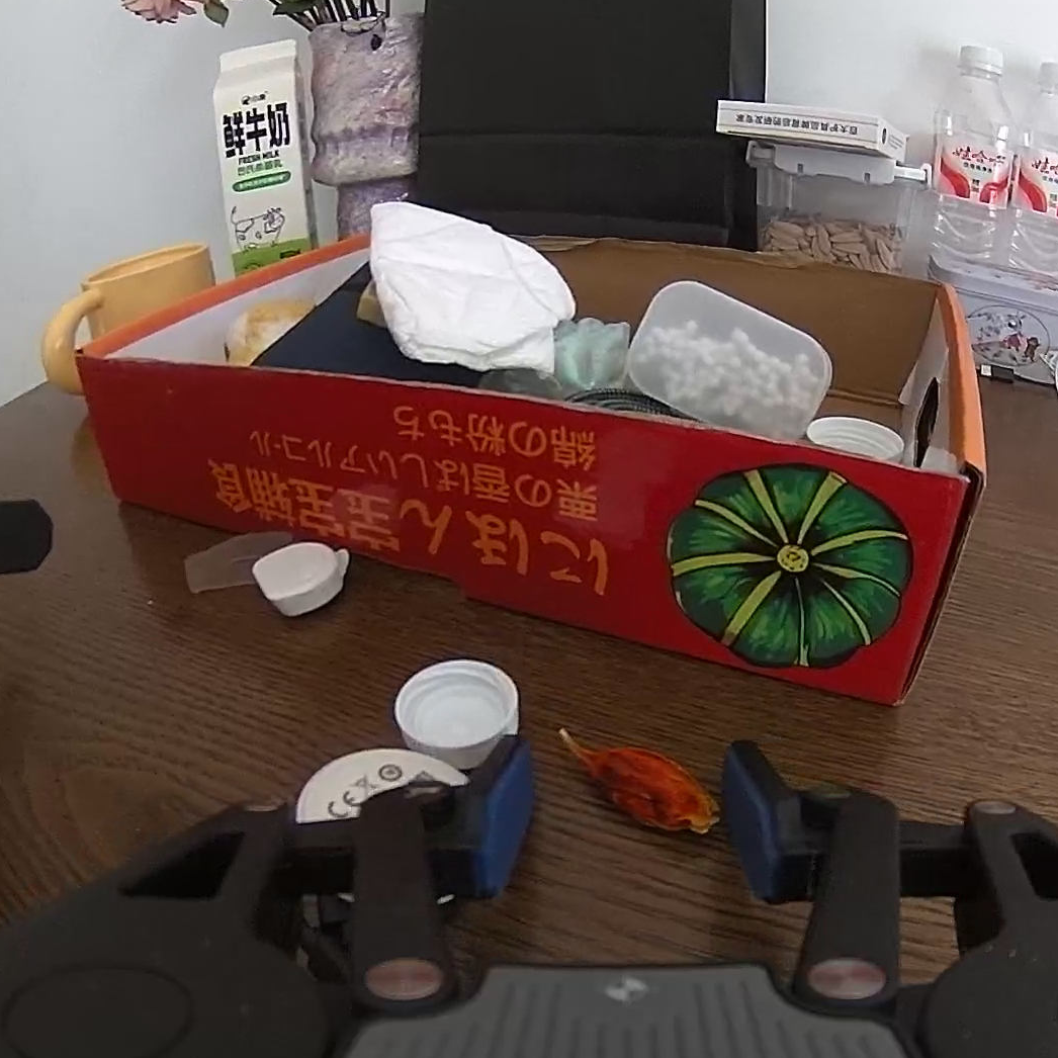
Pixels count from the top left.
Which is further off, the white packet @ 465,284 or the red cardboard box @ 446,478? Answer: The white packet
If you measured from the camera, would the white bottle cap @ 457,711 or the seed jar @ 829,210 be closer? Answer: The white bottle cap
What depth does the camera see the orange dried petal @ 643,785 at? Answer: Approximately 6 inches
